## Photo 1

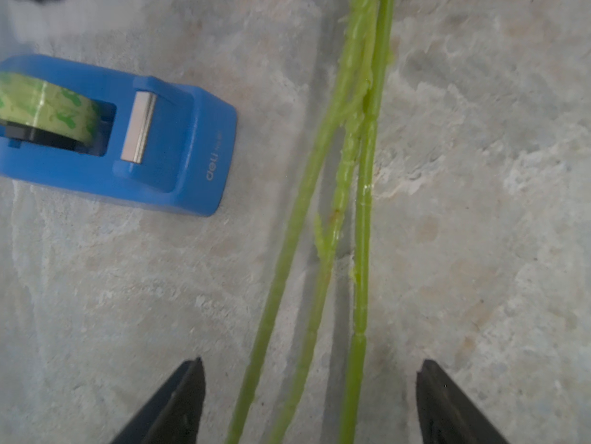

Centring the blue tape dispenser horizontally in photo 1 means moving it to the right.
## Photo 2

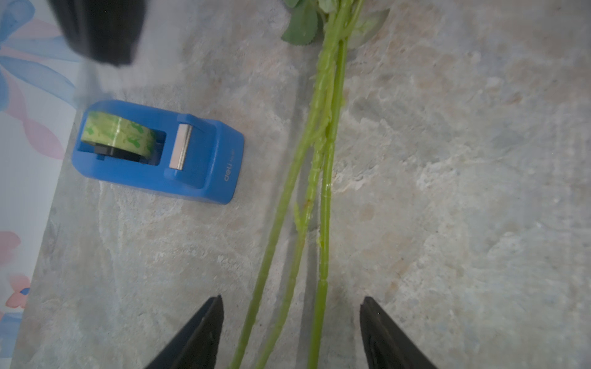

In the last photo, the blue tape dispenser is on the left.
